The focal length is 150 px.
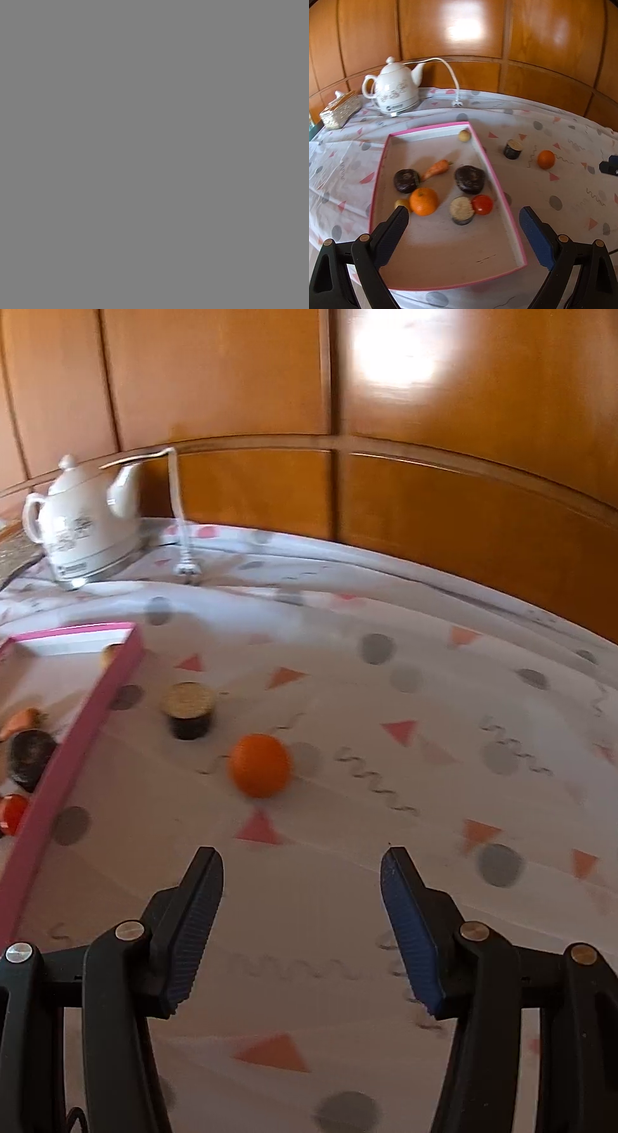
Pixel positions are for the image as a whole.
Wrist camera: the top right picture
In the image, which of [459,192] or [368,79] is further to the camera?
[368,79]

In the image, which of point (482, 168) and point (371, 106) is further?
point (371, 106)

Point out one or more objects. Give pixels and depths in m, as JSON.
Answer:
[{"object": "carrot", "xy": [437, 169], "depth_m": 0.242}, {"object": "tray", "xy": [496, 234], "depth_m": 0.176}, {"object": "red tomato", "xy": [482, 204], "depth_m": 0.187}]

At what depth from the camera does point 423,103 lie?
486 millimetres

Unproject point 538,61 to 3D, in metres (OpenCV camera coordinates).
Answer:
(0.254, -0.325, 0.380)

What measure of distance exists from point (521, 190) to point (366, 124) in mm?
474

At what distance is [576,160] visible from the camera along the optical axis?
30.0 cm

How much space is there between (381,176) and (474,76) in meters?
0.444

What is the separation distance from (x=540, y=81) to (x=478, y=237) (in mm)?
524

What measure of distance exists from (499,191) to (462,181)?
0.056 meters

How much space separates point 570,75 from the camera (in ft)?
1.217

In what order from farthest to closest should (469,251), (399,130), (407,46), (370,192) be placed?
(407,46), (399,130), (370,192), (469,251)

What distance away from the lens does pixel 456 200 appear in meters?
0.189

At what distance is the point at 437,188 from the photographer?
23.3cm

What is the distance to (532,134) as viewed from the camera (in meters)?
0.365

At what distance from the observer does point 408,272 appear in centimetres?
13.2

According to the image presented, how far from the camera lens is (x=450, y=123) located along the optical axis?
0.325 meters

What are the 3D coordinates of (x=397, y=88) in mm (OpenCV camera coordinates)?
(-200, -206, 381)
